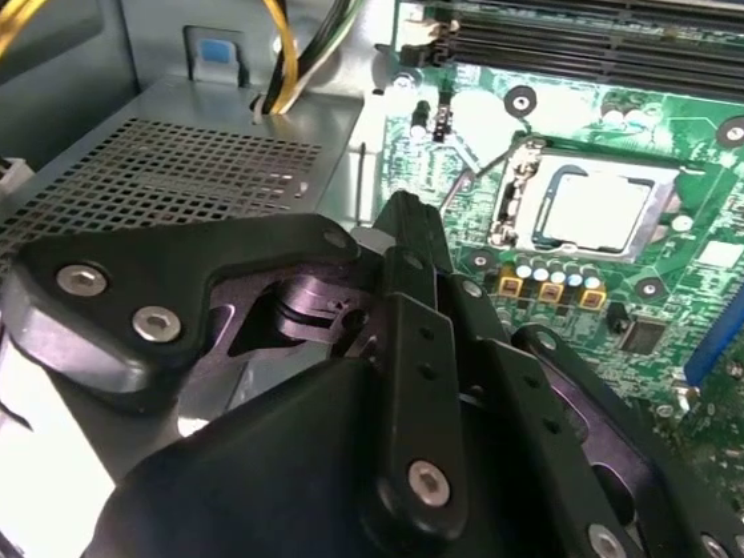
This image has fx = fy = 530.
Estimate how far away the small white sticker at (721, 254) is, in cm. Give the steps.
True size ≈ 1.4 cm
Opposite edges: (702, 252), (739, 257)
Apparent size = √((739 - 702)² + (257 - 252)²) = 37 px
Distance = focal length × true size / apparent size = 530 × 1.4 / 37 = 20.1 cm
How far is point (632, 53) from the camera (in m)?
0.165
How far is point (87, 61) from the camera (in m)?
0.191
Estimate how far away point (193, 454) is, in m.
0.062
